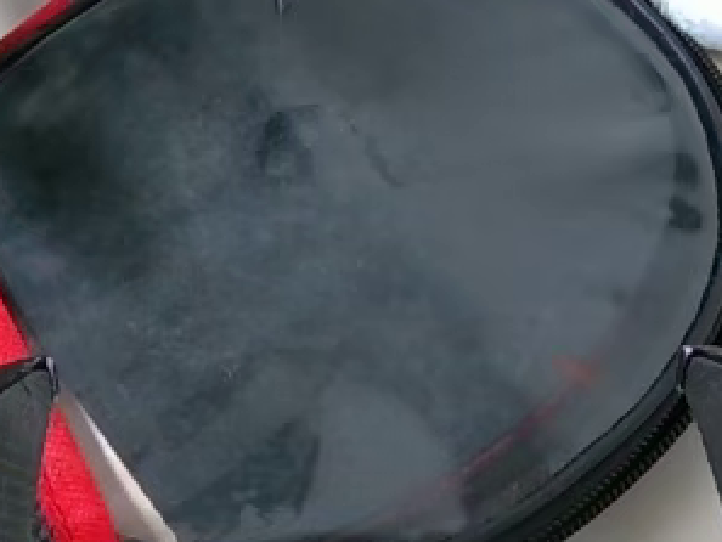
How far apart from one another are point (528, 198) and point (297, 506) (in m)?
0.079

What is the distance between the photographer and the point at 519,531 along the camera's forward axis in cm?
15.7

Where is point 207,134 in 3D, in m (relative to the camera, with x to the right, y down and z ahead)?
(-0.034, -0.031, 0.215)

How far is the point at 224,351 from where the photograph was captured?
0.188 meters

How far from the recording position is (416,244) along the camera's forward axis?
0.647 ft

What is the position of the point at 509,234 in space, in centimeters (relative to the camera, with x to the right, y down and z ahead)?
(2.9, -0.7, 19.7)

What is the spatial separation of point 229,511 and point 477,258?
0.070 meters

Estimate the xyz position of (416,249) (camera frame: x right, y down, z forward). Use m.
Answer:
(0.011, -0.004, 0.197)

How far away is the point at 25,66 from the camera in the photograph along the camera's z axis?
0.223m

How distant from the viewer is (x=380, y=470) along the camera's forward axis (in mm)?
170

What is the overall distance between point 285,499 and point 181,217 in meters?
0.068

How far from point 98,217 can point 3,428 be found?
0.411ft

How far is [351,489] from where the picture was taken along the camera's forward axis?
169 millimetres

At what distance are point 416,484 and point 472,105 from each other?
0.088 metres

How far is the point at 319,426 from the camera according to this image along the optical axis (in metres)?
0.177

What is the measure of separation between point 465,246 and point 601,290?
0.028m

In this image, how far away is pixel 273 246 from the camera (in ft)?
0.655

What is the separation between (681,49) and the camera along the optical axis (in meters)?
0.212
